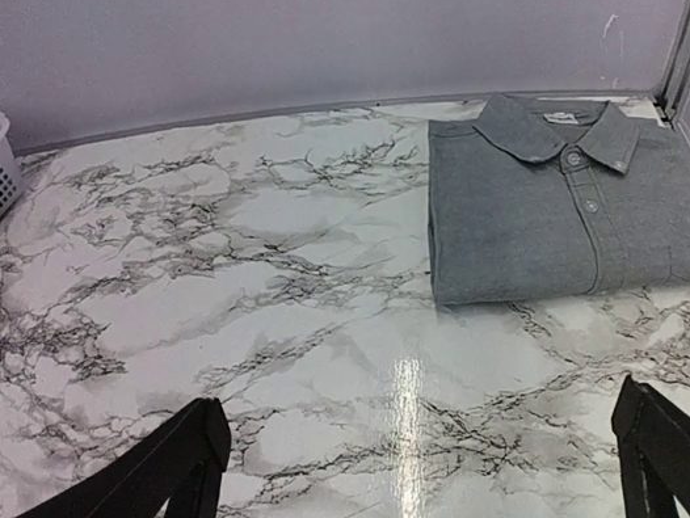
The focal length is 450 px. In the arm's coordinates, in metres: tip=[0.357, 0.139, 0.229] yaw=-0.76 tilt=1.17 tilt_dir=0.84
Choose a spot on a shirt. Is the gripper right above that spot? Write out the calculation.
Shirt: pixel (560, 197)
Spot straight below the gripper: (437, 492)
Gap right in the picture ≈ 0.114 m
Gap up in the picture ≈ 0.219 m
Picture right, in the arm's axes = (cos(yaw), sin(yaw)) = (cos(-0.76), sin(-0.76)) = (0.725, -0.689)
Picture up, in the arm's axes = (-sin(yaw), cos(yaw)) = (0.689, 0.725)
Move = gap right × picture right + gap up × picture up = 0.114 × (0.725, -0.689) + 0.219 × (0.689, 0.725) = (0.234, 0.080) m
New position = tip + move = (0.357, 0.139) + (0.234, 0.080) = (0.591, 0.219) m
Distance to move = √(0.234² + 0.080²) = 0.247 m
Lined up (within 0.02 m)? 0.247 ≥ 0.02, so no
